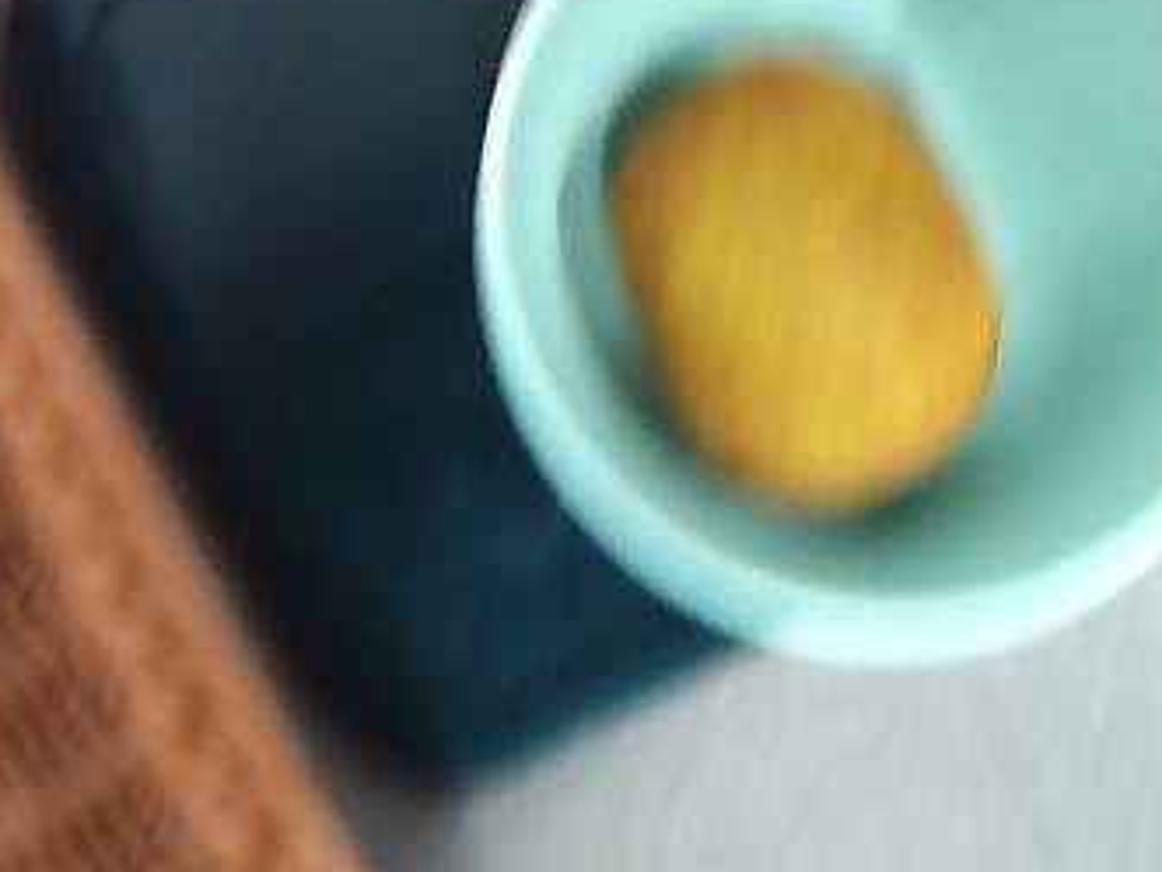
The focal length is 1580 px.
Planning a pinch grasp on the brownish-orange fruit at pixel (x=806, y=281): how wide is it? roughly 5.6 cm
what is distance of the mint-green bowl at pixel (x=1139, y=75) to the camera roughly 25.6 cm
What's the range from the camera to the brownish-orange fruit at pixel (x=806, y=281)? roughly 24.2 cm
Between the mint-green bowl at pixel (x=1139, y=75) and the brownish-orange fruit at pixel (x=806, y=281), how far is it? roughly 6.6 cm
